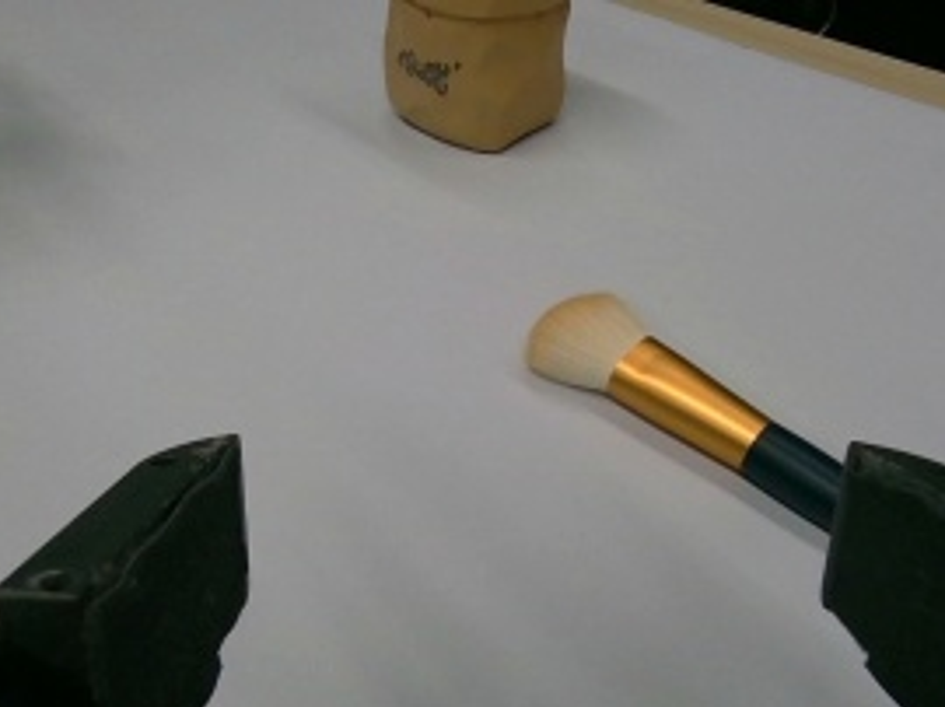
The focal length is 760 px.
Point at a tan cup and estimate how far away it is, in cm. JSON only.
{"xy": [474, 50], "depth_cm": 31.2}
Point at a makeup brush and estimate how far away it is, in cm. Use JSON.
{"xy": [593, 348], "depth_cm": 23.3}
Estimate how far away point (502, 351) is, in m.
0.26
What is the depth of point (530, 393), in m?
0.24
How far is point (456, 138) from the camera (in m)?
0.34
